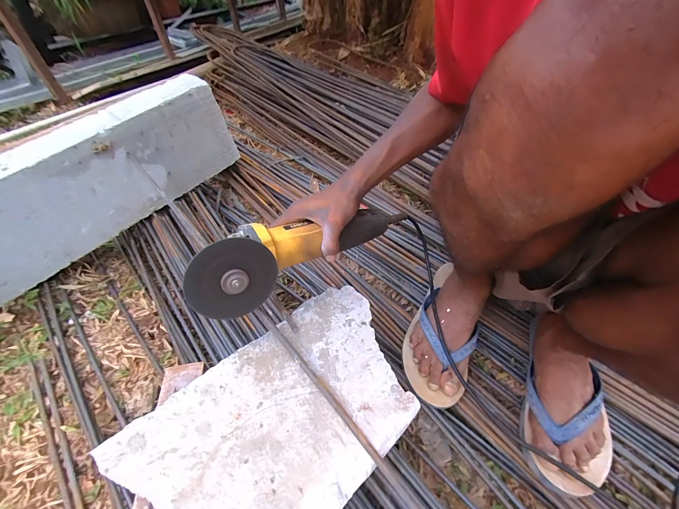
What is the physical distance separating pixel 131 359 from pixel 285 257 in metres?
0.381

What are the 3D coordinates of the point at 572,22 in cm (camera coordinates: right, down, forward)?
(10.0, -10.0, 12.8)

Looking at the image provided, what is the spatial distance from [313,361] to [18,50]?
1.931 m

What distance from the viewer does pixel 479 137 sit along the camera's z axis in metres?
0.158

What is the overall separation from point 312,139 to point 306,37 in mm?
1276

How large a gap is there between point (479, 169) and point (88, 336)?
68.9cm

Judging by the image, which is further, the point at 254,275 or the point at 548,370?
the point at 548,370

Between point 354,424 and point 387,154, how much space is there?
1.122 feet

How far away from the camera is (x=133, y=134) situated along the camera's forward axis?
592 millimetres

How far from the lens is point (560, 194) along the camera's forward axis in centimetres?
14.6

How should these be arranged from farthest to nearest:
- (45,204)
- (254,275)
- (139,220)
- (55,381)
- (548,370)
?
(139,220), (45,204), (55,381), (548,370), (254,275)

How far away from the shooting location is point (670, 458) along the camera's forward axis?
0.425 meters

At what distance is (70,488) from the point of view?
407mm

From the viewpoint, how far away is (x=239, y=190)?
805mm

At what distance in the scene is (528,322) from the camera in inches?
21.32

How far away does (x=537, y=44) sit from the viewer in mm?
136

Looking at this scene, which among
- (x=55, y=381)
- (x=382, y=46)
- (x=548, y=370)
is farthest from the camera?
(x=382, y=46)

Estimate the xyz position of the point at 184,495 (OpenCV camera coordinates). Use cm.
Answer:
(-13.8, 21.6, 26.6)

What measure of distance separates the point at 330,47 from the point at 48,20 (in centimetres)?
184.7

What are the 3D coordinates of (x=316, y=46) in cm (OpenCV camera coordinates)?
(-12.3, -109.7, 156.8)

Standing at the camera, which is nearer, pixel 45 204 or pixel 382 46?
pixel 45 204

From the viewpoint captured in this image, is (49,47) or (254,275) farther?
(49,47)

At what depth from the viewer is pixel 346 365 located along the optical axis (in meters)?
0.363
